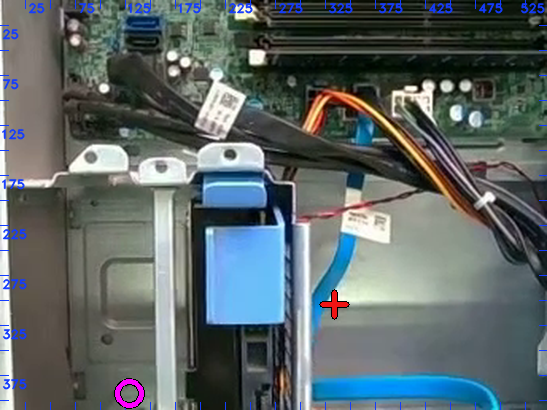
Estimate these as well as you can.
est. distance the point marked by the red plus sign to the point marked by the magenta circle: 11.5 cm
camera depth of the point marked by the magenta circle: 31.6 cm
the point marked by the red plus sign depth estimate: 32.9 cm
